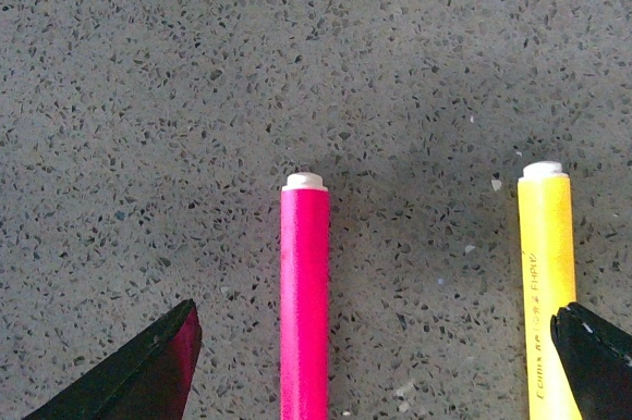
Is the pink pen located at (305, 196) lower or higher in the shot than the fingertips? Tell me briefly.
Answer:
The pink pen located at (305, 196) is higher in the shot.
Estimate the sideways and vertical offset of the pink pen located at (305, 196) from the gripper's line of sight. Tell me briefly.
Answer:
Slide 17 millimeters left and 8 millimeters up.
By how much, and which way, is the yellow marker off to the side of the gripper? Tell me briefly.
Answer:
It's 55 millimeters right.
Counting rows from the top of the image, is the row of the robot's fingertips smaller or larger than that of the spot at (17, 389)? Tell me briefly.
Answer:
The row number is smaller for the robot's fingertips.
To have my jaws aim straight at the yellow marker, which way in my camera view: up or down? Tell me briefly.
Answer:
Nudge it up.
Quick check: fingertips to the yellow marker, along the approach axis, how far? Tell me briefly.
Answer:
Roughly 42 millimeters.
